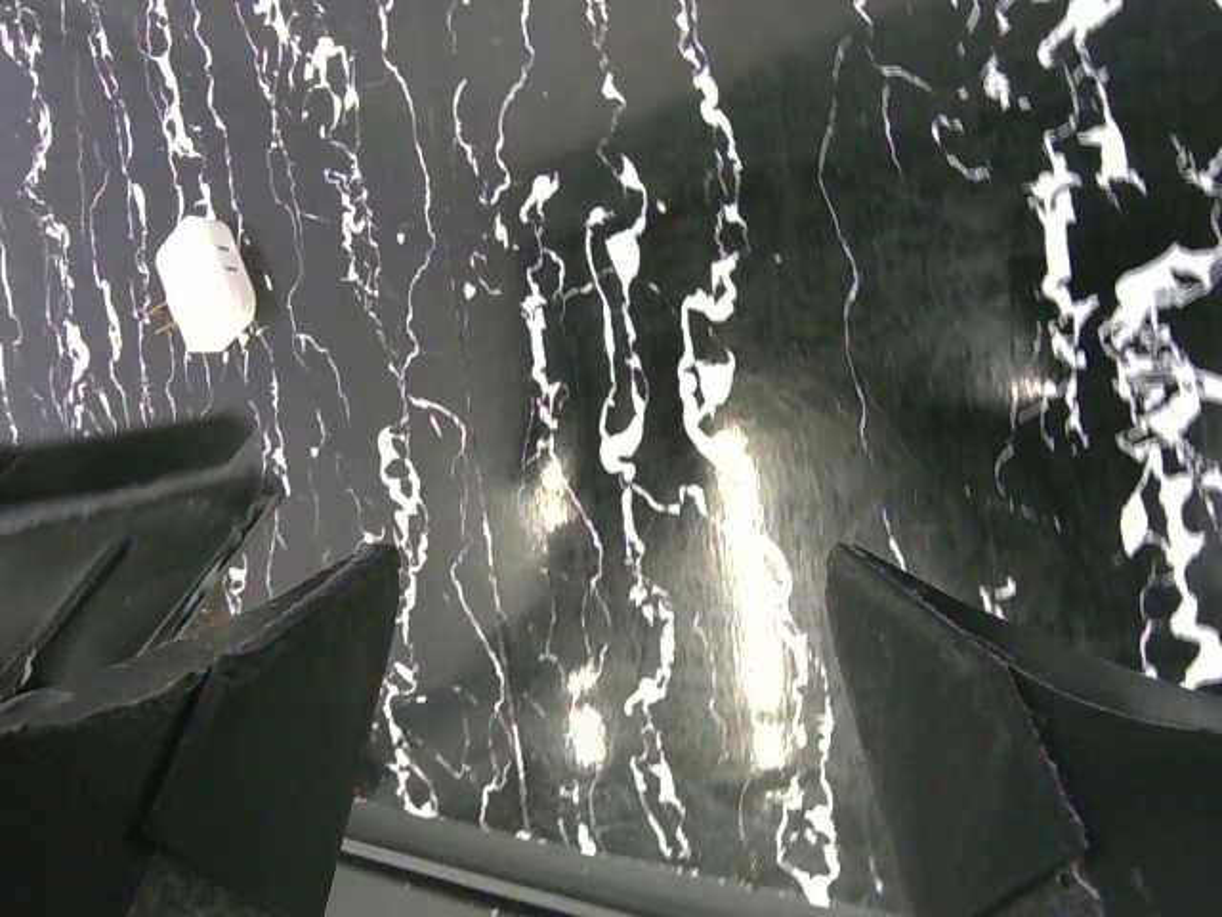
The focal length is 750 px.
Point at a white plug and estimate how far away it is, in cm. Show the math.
Location: (210, 291)
Edge pixels: (182, 221), (229, 346)
Apparent size = √((229 − 182)² + (346 − 221)²) = 134 px
Actual size ≈ 7.1 cm
Distance from the camera = focal length × actual size / apparent size = 750 × 7.1 / 134 = 39.7 cm
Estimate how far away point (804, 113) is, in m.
0.249
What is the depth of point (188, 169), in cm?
42.6
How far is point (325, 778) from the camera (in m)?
0.112
